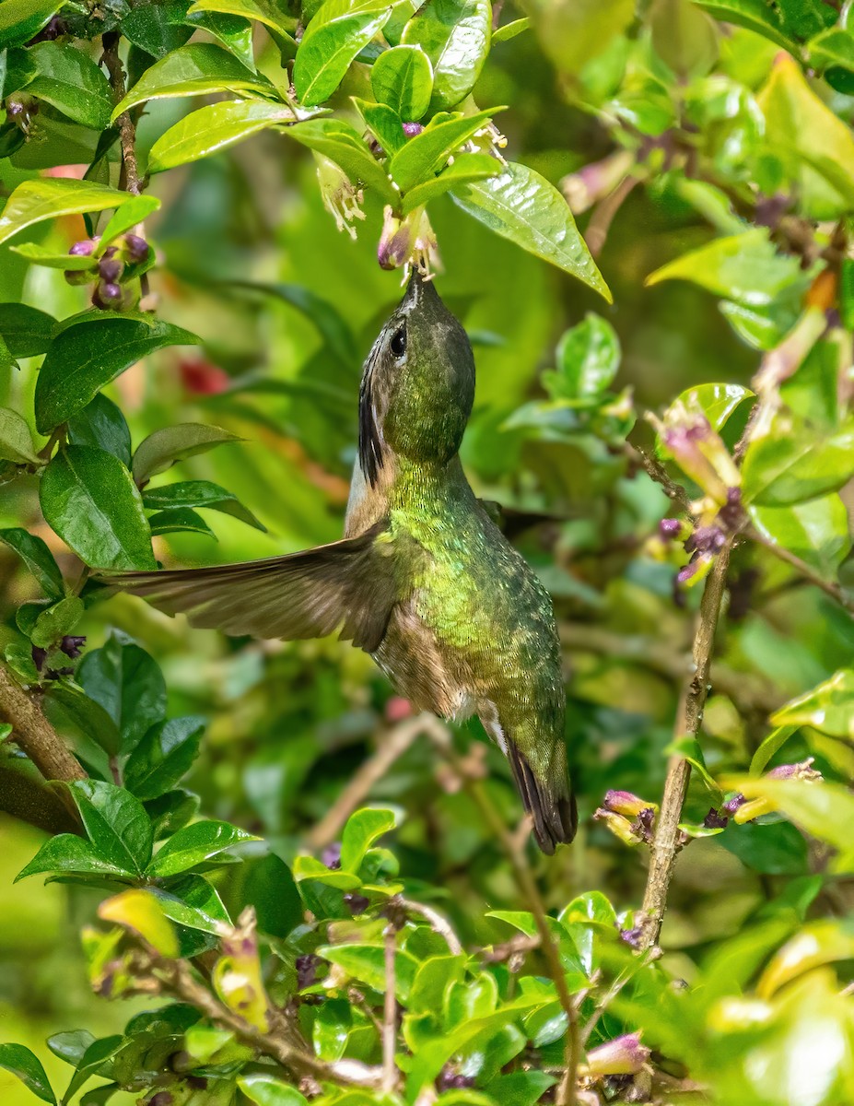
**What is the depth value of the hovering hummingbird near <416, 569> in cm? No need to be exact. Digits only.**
29

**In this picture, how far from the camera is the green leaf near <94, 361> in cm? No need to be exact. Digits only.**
23

